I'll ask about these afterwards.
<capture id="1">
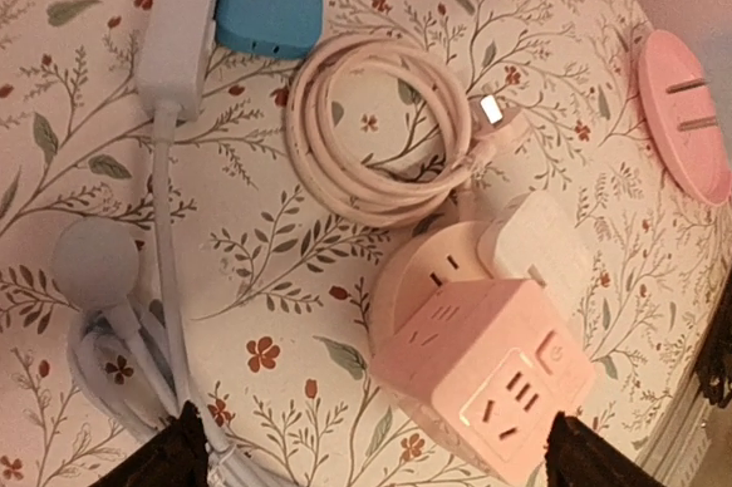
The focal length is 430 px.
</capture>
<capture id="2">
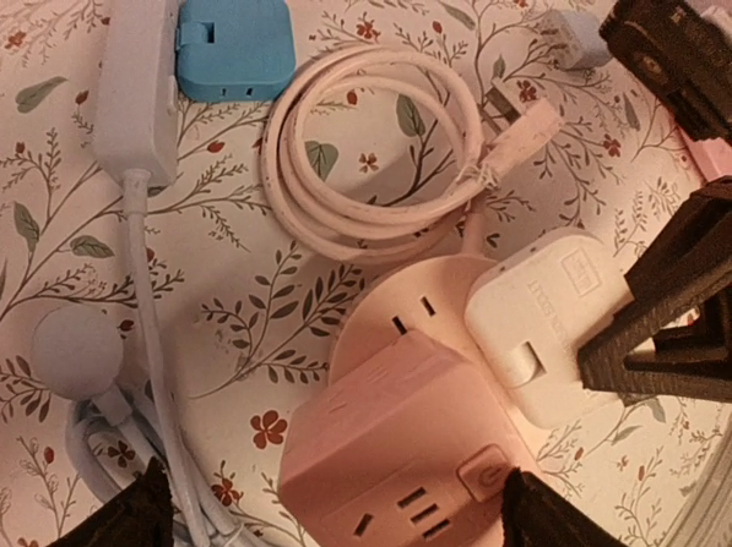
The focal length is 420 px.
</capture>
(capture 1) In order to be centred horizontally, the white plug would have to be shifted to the left.
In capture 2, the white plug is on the left.
